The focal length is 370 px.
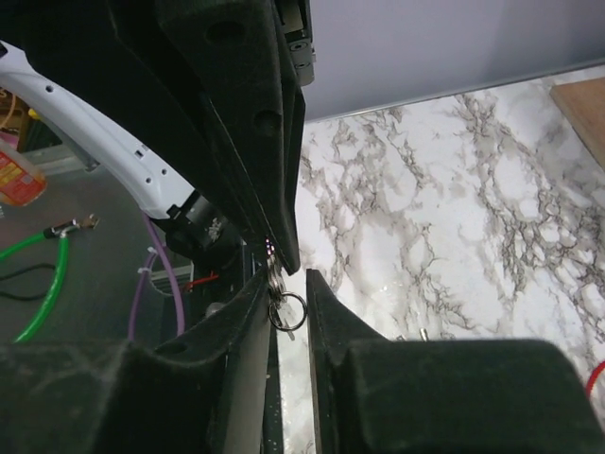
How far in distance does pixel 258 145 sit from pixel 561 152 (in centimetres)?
57.4

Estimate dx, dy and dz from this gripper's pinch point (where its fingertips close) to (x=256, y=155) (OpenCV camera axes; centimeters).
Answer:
(-0.9, -4.3, -3.2)

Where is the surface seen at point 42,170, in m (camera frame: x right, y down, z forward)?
(-0.508, -0.113, 0.708)

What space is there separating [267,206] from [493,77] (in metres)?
0.699

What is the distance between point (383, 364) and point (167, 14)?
0.074m

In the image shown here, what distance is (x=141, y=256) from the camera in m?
0.555

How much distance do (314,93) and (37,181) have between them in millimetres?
523

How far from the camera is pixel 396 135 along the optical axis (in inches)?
23.78

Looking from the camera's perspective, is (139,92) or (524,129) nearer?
(139,92)

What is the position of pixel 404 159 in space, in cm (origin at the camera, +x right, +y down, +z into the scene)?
(15.4, -10.8, 57.5)

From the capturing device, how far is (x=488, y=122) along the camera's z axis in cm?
58.6

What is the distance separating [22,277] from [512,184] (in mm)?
748

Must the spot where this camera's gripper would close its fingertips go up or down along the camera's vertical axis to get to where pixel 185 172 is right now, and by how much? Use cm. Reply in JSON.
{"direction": "up", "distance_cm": 3.8}

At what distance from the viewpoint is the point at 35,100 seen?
310 millimetres

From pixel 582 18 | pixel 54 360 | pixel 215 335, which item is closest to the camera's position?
pixel 54 360

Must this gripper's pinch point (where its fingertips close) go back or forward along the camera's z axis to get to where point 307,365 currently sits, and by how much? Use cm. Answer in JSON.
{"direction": "forward", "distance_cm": 28.2}

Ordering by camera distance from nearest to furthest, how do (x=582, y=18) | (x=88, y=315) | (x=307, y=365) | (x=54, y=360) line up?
(x=54, y=360) < (x=307, y=365) < (x=88, y=315) < (x=582, y=18)

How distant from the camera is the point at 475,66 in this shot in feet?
2.136

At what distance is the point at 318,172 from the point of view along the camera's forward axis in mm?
591

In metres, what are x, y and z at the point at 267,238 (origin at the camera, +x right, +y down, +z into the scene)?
(-0.015, 0.004, 0.146)

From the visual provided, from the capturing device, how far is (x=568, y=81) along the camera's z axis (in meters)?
0.603

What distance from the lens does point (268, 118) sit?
0.353 feet

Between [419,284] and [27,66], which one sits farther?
[419,284]

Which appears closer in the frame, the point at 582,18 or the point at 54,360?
the point at 54,360

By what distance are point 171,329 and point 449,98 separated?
1.867ft

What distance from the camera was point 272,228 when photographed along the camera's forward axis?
0.143m

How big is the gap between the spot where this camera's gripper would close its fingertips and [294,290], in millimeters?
343
